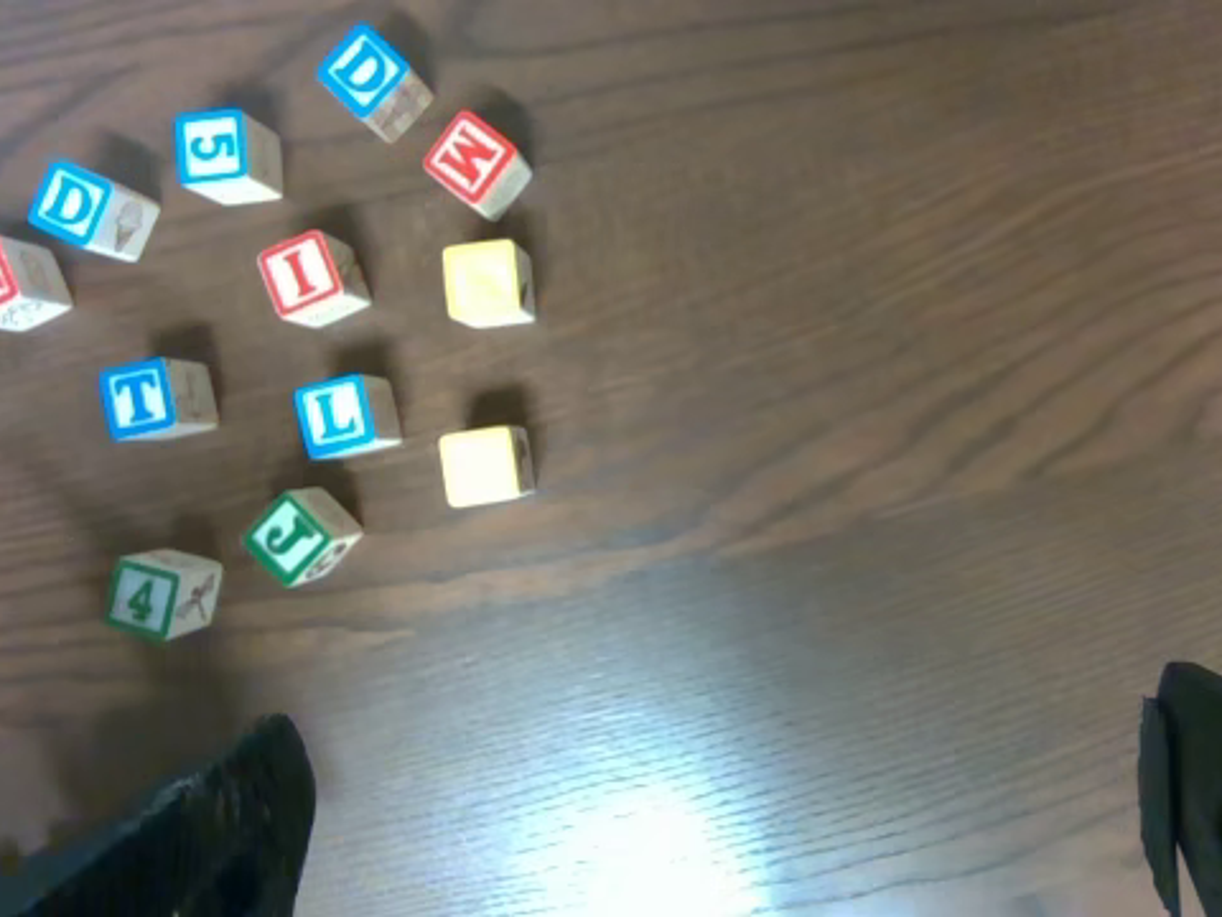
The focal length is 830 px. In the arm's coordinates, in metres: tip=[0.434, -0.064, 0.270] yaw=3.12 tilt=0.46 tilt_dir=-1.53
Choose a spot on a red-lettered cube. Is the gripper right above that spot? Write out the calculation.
Red-lettered cube: pixel (6, 291)
Spot straight below the gripper: (724, 552)
Offset right in the image ≈ -0.310 m
Offset up in the image ≈ 0.112 m
Image right, in the arm's axes = (cos(yaw), sin(yaw)) = (cos(3.12), sin(3.12)) = (-1.000, 0.022)
Image up, in the arm's axes = (-sin(yaw), cos(yaw)) = (-0.022, -1.000)
Move = offset right · image right + offset up · image up = -0.310 · (-1.000, 0.022) + 0.112 · (-0.022, -1.000) = (0.308, -0.119) m
New position = tip + move = (0.434, -0.064) + (0.308, -0.119) = (0.742, -0.183) m
Length of the move = √(0.308² + (-0.119)²) = 0.330 m
Lined up (within 0.02 m)? 0.330 ≥ 0.02, so no
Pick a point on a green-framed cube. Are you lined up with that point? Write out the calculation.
Green-framed cube: pixel (306, 533)
Spot straight below the gripper: (724, 552)
Offset right in the image ≈ -0.177 m
Offset up in the image ≈ 0.009 m
Image right, in the arm's axes = (cos(yaw), sin(yaw)) = (cos(3.12), sin(3.12)) = (-1.000, 0.022)
Image up, in the arm's axes = (-sin(yaw), cos(yaw)) = (-0.022, -1.000)
Move = offset right · image right + offset up · image up = -0.177 · (-1.000, 0.022) + 0.009 · (-0.022, -1.000) = (0.177, -0.013) m
New position = tip + move = (0.434, -0.064) + (0.177, -0.013) = (0.611, -0.077) m
Length of the move = √(0.177² + (-0.013)²) = 0.177 m
Lined up (within 0.02 m)? 0.177 ≥ 0.02, so no
